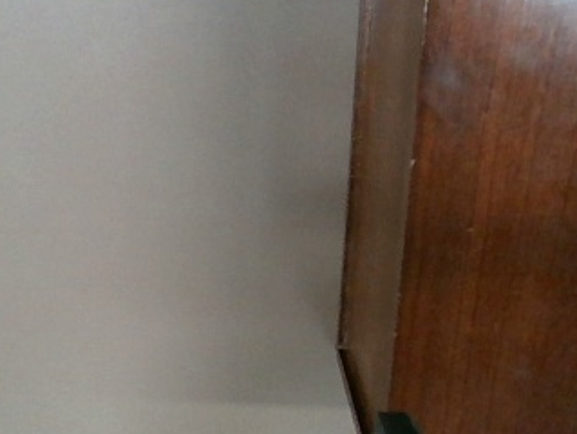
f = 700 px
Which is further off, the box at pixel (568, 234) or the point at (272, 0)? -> the point at (272, 0)
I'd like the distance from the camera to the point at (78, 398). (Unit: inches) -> 26.1 inches
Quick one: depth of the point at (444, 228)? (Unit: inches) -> 16.1 inches
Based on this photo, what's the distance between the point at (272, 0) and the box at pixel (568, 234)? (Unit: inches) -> 11.6 inches
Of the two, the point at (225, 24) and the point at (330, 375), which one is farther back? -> the point at (330, 375)
